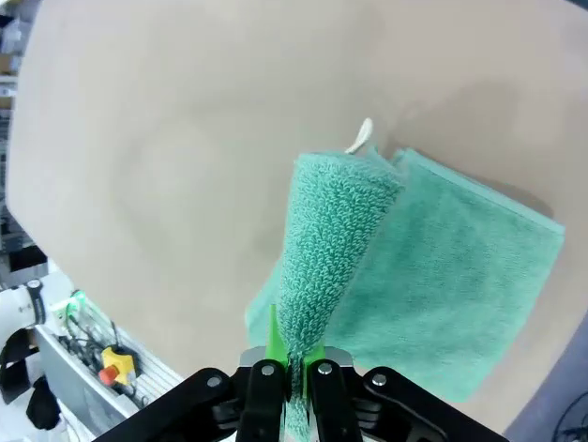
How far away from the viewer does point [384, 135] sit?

Approximately 11.4 in.

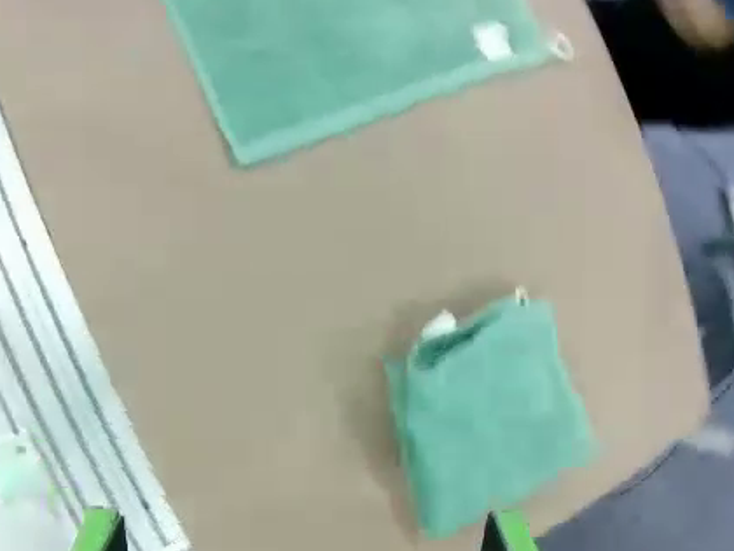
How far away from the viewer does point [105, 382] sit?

Approximately 23.5 in.

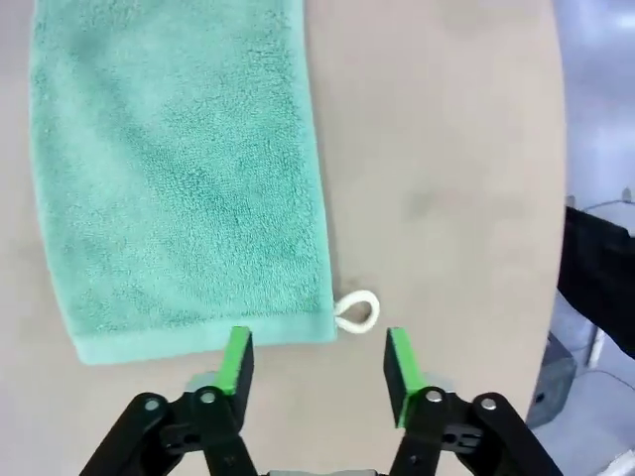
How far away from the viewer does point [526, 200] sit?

Approximately 8.4 in.

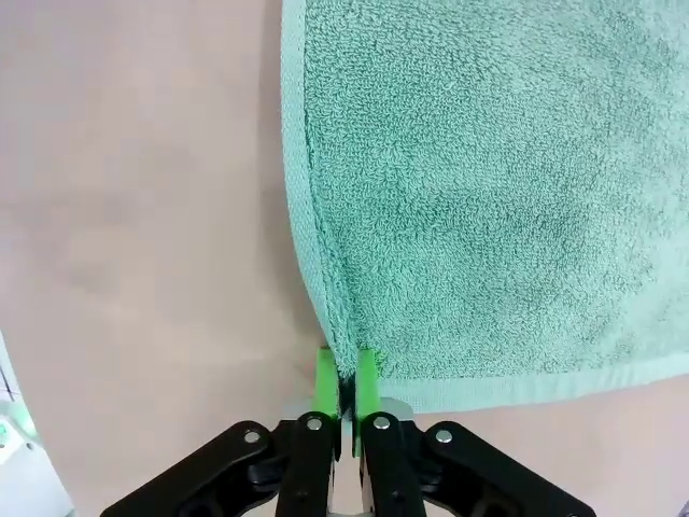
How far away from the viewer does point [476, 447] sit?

Approximately 3.5 in.

